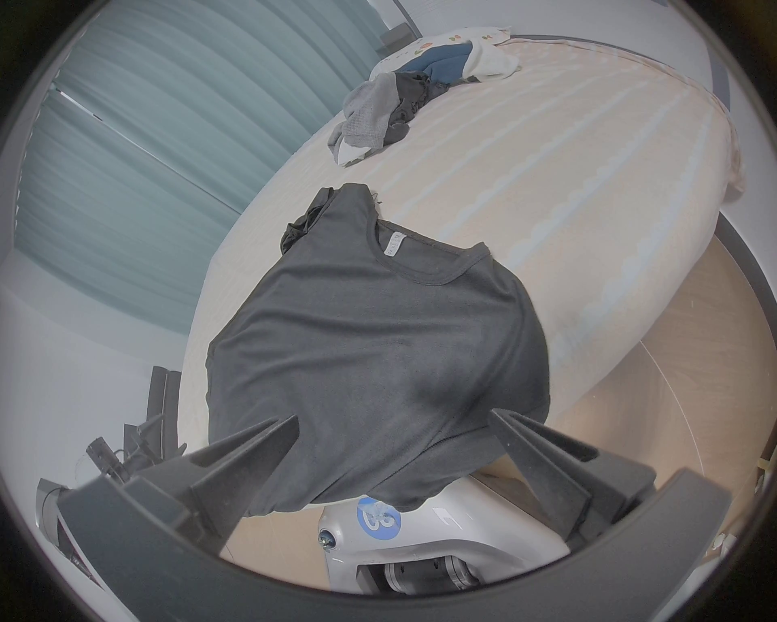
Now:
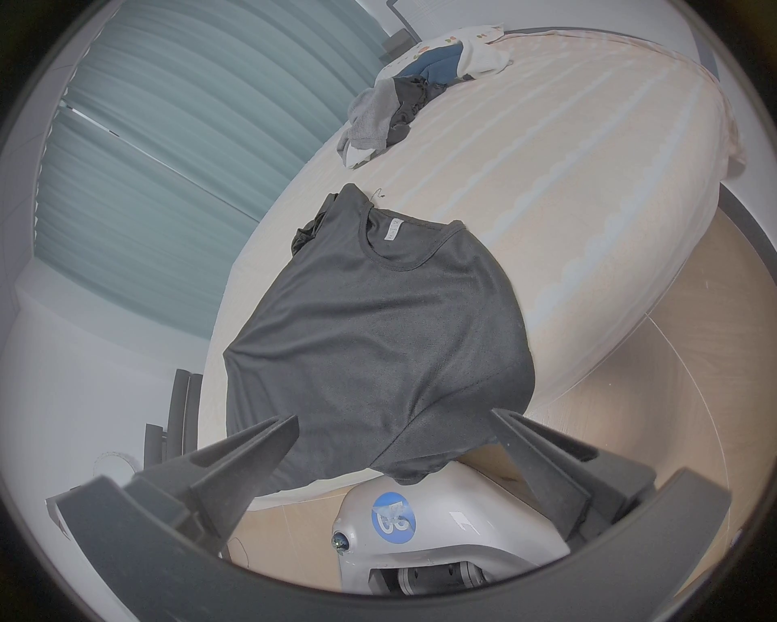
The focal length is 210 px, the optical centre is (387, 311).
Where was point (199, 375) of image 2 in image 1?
[177, 373]
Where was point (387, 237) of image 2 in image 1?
[387, 252]
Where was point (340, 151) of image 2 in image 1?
[331, 145]
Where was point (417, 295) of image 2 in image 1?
[423, 326]
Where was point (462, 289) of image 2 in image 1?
[473, 326]
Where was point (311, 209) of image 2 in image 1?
[300, 204]
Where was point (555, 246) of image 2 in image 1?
[573, 286]
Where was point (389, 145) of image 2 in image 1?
[386, 144]
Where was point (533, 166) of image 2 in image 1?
[550, 190]
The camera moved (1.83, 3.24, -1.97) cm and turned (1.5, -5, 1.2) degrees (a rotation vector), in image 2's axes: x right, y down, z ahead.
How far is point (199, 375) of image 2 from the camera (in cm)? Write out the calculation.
Same point in image 1: (177, 373)
Lens distortion: too large to triangulate
Depth ≈ 174.5 cm
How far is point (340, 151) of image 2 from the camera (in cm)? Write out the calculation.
Same point in image 1: (331, 145)
Lens distortion: too large to triangulate
Depth ≈ 48.7 cm
